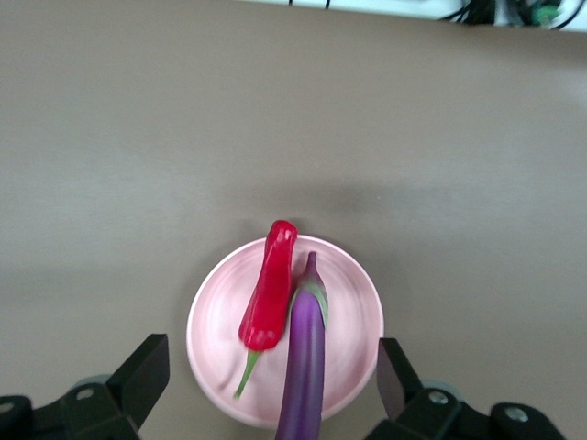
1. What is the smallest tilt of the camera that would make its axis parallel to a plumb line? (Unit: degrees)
Approx. 8 deg
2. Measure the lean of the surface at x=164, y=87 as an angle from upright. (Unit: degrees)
Approx. 90 deg
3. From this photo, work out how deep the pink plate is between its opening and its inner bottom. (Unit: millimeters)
Approx. 19 mm
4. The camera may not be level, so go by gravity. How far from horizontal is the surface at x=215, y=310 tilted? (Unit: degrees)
Approx. 15 deg
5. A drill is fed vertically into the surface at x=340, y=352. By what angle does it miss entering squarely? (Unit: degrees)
Approx. 8 deg
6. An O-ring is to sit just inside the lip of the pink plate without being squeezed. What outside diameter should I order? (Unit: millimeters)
Approx. 190 mm
